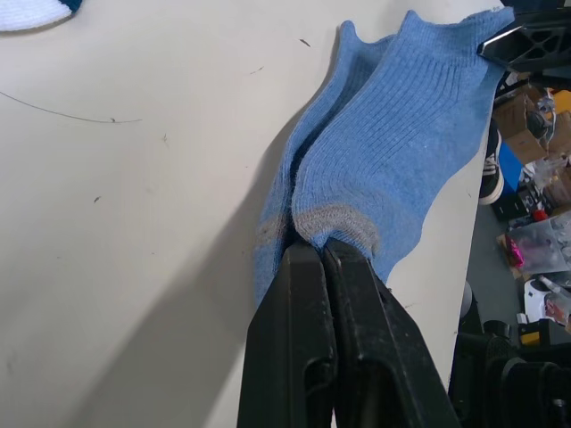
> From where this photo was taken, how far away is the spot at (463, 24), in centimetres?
The estimated depth of the spot at (463, 24) from the camera is 17.9 cm.
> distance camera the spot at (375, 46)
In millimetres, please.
Along the camera's viewing axis, the spot at (375, 46) is 215 mm out.
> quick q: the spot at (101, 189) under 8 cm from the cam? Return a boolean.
false
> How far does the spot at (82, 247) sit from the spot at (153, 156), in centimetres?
Taking depth into account, the spot at (153, 156) and the spot at (82, 247) are 3.7 cm apart.
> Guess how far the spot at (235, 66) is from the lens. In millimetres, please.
The range from the camera to the spot at (235, 66) is 156 mm.
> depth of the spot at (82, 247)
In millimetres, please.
The spot at (82, 247) has a depth from the camera of 96 mm.
